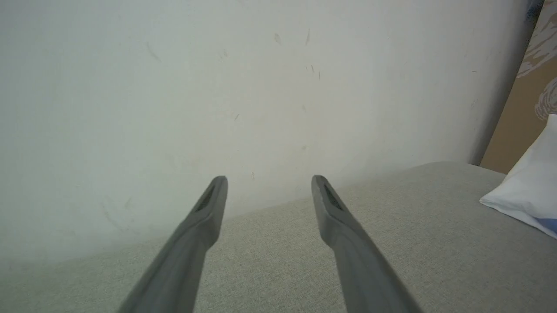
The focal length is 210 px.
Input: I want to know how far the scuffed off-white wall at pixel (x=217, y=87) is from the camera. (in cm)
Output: about 35.9 cm
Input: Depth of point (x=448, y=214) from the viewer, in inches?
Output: about 11.7 in
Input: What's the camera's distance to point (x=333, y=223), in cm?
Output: about 7.8 cm
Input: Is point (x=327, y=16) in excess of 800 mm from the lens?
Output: no
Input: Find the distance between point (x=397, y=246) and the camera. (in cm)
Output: about 23.8 cm
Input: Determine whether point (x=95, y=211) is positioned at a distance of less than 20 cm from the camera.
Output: no
